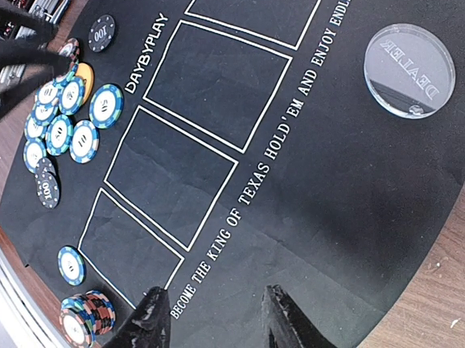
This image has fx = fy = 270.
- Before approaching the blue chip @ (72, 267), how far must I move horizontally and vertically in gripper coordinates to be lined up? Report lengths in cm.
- 14 cm left / 10 cm down
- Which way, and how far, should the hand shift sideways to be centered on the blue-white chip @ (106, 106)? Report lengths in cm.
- 9 cm left
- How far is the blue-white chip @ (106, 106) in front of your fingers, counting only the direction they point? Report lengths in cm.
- 16 cm
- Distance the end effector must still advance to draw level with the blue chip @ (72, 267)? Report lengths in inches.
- 4 in
